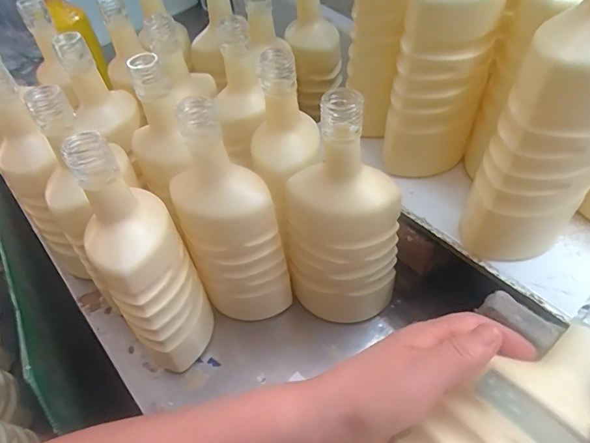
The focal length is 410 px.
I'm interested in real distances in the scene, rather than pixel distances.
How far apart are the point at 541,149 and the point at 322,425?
0.22 meters

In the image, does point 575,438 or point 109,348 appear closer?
point 575,438

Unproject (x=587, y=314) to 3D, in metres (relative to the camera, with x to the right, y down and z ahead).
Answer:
(0.190, 0.060, 0.270)

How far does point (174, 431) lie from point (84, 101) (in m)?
0.36

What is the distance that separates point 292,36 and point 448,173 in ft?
0.89

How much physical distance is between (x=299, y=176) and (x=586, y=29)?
0.22 m

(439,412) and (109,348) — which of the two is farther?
(109,348)

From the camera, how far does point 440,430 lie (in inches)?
9.64

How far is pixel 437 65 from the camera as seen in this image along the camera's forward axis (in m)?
0.35

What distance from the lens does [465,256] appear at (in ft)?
1.19

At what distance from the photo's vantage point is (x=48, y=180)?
1.292ft

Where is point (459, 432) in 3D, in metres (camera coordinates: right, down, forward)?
(0.095, 0.122, 0.240)

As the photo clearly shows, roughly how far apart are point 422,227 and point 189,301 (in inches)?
9.09

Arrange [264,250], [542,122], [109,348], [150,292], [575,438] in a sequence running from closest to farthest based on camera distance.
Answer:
1. [575,438]
2. [542,122]
3. [150,292]
4. [264,250]
5. [109,348]

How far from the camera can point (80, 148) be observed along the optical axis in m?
0.29

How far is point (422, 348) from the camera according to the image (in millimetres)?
250

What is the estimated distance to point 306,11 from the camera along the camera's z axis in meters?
0.51

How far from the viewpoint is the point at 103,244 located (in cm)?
32.2

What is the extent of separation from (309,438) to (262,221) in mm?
176

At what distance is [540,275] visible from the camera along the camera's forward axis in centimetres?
33.7

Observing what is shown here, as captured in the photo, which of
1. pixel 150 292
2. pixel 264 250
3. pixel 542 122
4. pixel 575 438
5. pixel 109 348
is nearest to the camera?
pixel 575 438

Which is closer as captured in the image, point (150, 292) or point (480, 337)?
point (480, 337)

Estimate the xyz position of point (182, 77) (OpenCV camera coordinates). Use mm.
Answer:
(-127, -161, 465)
